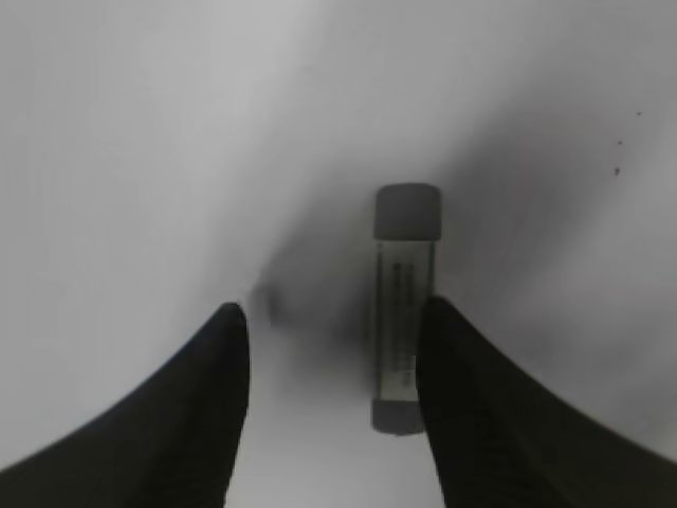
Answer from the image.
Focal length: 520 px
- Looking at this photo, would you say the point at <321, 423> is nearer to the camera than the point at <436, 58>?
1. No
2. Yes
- 1
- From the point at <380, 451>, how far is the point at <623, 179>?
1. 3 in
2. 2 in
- 1
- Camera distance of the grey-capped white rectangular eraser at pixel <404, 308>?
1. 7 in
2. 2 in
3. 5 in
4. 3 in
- 3
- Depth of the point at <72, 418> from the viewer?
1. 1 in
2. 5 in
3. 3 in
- 2
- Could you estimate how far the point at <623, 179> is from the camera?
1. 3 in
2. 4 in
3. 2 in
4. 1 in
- 2
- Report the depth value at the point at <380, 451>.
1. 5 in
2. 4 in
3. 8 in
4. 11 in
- 1
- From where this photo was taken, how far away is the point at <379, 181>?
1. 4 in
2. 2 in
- 1
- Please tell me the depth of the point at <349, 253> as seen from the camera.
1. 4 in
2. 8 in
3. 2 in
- 1
